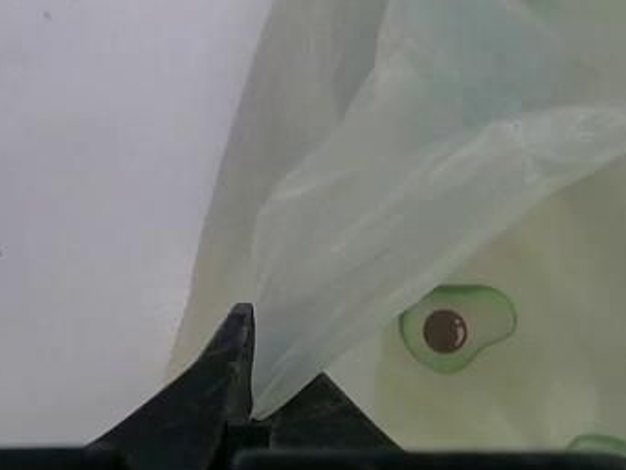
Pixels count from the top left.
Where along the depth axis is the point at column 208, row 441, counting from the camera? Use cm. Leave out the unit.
8.0
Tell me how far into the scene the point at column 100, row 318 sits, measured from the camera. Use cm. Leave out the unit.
40.0
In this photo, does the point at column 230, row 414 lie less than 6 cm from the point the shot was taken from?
No
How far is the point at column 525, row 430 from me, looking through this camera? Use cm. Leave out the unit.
34.4
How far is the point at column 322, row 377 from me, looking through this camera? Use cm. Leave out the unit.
10.4
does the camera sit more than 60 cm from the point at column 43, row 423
No
